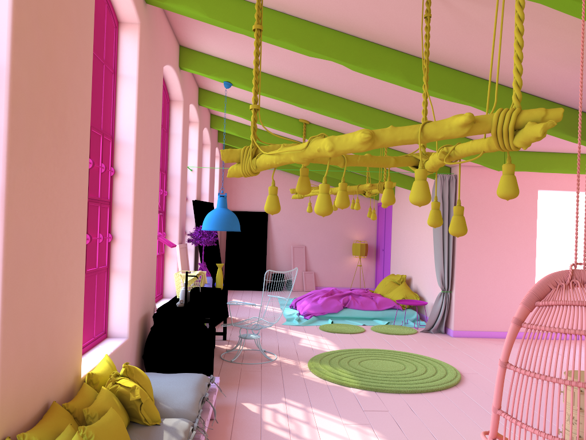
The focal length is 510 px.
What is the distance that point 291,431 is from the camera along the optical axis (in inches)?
174

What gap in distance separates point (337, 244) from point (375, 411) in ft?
31.9

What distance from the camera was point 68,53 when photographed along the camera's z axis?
2.99 meters

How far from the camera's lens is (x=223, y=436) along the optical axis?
13.9 ft

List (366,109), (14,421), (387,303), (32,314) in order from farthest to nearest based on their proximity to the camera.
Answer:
(387,303)
(366,109)
(32,314)
(14,421)

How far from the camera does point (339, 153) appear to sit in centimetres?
257

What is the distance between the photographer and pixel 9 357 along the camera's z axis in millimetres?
2408

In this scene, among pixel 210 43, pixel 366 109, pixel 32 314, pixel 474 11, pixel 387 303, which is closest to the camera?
pixel 32 314

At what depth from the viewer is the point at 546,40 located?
3.86m

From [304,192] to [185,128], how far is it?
4.68m

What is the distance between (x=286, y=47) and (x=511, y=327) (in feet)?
11.4

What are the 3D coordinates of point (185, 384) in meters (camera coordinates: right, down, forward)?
(-0.85, 1.25, 4.01)

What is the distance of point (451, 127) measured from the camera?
231cm

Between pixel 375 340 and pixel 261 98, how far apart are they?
4308 millimetres

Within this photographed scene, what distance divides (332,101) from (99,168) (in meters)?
3.54

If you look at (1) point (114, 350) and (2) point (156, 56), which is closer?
(1) point (114, 350)

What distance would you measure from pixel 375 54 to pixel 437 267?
492cm

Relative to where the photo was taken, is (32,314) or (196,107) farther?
(196,107)

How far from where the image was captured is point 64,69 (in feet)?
9.65

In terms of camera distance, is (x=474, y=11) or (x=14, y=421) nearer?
(x=14, y=421)

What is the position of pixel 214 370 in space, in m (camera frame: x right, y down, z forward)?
(-0.96, 1.76, 6.18)

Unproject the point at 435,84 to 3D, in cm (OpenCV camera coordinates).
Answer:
(137, -135, 486)

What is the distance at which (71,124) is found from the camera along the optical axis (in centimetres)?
307
